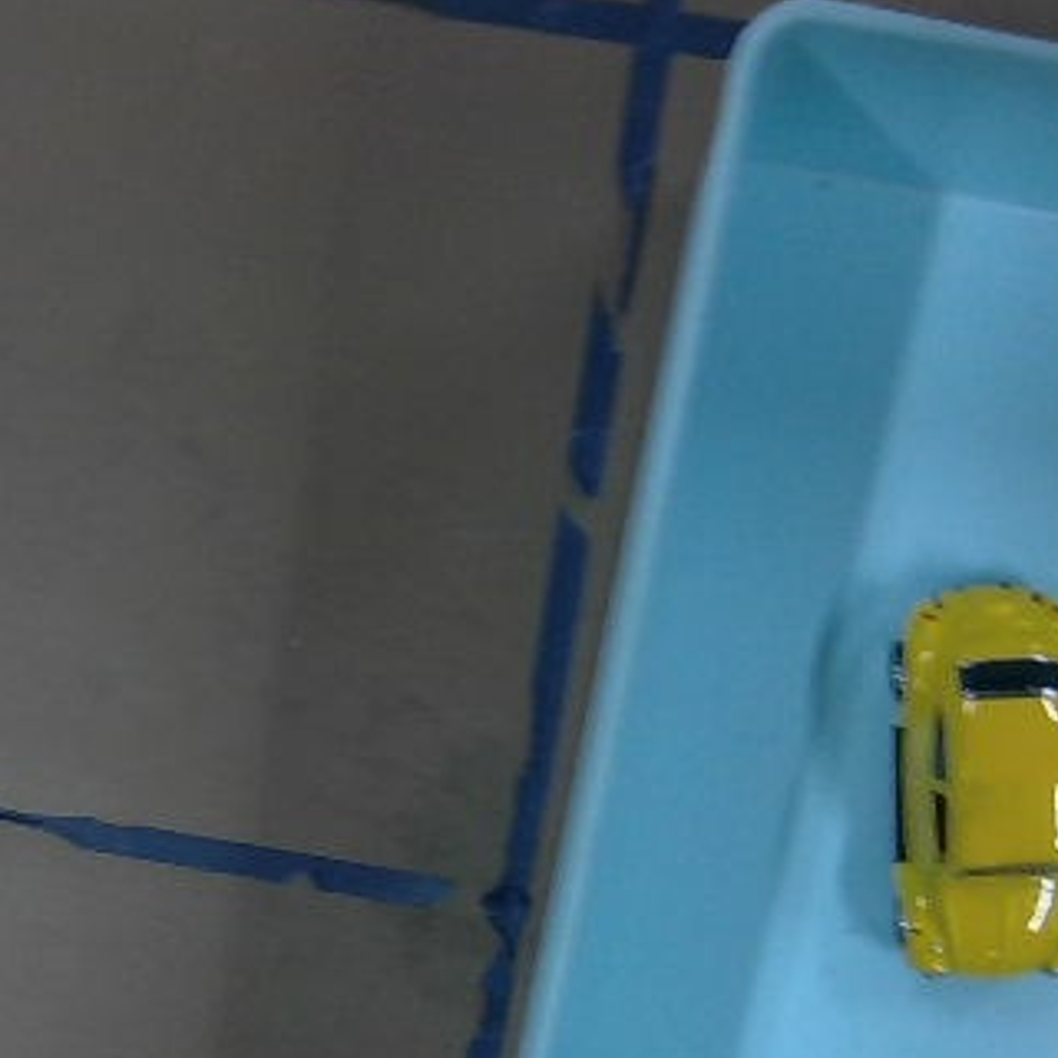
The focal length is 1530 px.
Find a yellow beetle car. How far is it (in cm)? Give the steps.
Pixel: (990, 666)
Opposite edges: (991, 586), (991, 973)
Size in the image = 973 - 586 = 387 px
Physical size ≈ 10.1 cm
Distance = focal length × physical size / size in the image = 1530 × 10.1 / 387 = 39.9 cm
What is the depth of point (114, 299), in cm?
41.1
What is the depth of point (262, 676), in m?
0.429
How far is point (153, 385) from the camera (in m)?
0.415
